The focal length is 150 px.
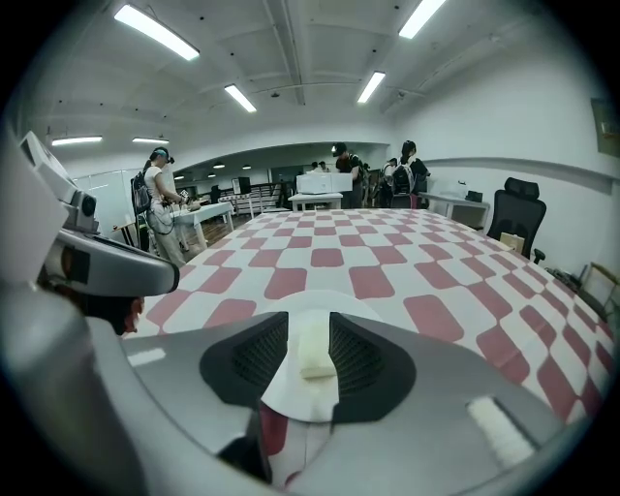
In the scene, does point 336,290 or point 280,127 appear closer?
point 336,290

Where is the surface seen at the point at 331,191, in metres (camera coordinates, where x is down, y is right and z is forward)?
(-0.683, 0.279, 1.810)

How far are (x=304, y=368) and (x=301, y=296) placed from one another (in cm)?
9.6

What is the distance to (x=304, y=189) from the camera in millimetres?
1822

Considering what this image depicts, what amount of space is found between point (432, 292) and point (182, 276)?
489mm

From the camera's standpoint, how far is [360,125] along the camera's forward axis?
11.657 ft

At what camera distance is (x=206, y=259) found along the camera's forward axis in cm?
34.1

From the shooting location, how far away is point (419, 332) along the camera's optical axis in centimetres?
13.3

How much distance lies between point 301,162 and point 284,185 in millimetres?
1062

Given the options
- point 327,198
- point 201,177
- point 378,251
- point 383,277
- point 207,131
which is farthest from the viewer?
point 201,177

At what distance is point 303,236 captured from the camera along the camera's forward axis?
17.64 inches

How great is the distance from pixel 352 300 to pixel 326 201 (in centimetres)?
146.6

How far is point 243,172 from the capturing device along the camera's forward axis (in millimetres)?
4964

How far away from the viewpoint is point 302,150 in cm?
458.2

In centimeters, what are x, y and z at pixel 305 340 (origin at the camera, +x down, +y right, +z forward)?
(10.5, -0.5, 14.4)

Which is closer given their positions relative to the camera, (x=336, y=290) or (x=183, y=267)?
(x=336, y=290)

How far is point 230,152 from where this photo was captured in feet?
12.959
